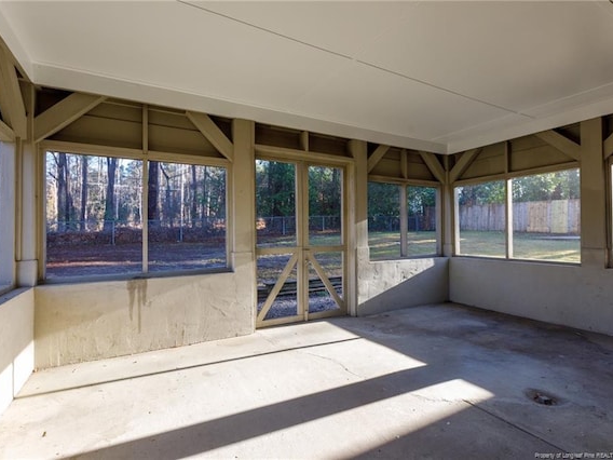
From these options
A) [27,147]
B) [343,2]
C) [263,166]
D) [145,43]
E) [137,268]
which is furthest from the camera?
[263,166]

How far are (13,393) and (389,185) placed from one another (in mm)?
5672

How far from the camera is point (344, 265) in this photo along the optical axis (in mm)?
5541

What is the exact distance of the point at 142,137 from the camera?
400 centimetres

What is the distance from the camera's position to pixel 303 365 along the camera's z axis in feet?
11.2

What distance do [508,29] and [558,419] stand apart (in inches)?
120

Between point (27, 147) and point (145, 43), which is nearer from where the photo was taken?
point (145, 43)

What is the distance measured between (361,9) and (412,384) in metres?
3.13

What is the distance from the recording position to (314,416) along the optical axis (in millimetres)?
2502

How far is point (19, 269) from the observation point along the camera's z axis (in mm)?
3300

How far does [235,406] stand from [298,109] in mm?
3525

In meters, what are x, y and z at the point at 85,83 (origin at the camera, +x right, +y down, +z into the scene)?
(-2.30, -1.53, 3.41)

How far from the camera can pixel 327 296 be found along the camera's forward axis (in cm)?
547

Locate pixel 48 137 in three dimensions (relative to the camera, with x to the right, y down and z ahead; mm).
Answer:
(-2811, -1003, 3556)

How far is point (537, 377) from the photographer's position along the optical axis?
3128 mm

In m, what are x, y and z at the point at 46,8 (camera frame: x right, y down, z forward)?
(-1.89, -1.62, 2.38)

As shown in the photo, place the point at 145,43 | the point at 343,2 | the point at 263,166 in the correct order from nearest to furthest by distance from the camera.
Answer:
the point at 343,2 → the point at 145,43 → the point at 263,166

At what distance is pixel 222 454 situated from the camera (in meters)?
2.10

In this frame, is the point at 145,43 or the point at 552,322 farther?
the point at 552,322

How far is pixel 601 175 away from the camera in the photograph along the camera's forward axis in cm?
440

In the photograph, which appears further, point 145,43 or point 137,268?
point 137,268

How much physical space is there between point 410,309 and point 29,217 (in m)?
5.56

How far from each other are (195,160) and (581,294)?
5618 mm
